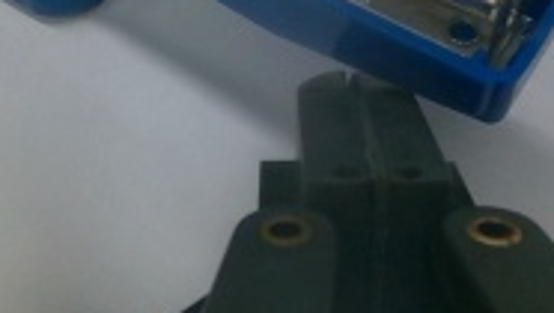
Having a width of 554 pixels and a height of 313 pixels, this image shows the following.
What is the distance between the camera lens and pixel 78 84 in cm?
12.6

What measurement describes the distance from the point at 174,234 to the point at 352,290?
0.04 meters

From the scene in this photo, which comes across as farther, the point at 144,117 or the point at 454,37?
the point at 144,117

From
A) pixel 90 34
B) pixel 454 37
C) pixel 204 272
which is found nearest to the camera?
pixel 454 37

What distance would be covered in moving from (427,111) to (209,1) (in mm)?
50

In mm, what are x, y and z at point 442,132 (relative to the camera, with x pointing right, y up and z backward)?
(30, 4, -116)

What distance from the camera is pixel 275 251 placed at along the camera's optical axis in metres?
0.07

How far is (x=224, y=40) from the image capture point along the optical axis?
12.8 centimetres

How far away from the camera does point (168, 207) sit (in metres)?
0.11

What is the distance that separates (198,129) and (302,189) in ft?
0.16

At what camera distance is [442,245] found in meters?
0.07

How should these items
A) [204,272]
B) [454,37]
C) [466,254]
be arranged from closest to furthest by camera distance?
[466,254], [454,37], [204,272]

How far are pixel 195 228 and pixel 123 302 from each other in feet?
0.05

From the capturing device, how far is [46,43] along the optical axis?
0.13 m

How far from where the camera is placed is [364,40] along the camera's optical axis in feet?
0.30

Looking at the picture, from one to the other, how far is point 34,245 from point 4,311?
0.01 m

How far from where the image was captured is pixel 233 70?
12.5 centimetres

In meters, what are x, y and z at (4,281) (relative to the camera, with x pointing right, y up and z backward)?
(-0.045, -0.020, -0.111)

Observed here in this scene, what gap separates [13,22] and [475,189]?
0.320ft

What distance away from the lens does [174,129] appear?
0.395ft

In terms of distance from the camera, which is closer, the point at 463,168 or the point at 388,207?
the point at 388,207

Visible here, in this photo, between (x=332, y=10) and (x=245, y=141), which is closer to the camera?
(x=332, y=10)

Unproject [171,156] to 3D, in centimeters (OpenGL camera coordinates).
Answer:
(-1.9, 0.0, -11.8)
